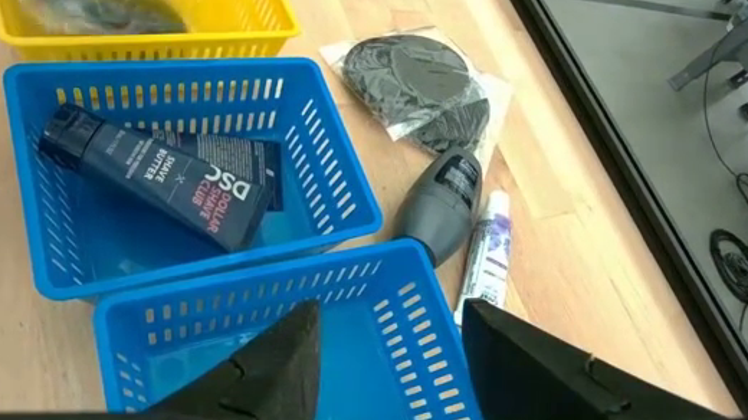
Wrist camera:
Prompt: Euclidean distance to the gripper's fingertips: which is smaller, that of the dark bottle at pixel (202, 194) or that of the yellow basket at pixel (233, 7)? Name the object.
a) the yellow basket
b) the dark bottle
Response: b)

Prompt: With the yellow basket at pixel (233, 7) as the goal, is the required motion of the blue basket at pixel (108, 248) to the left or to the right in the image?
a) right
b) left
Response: a)

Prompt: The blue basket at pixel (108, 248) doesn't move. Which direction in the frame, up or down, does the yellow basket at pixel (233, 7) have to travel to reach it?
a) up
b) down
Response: b)

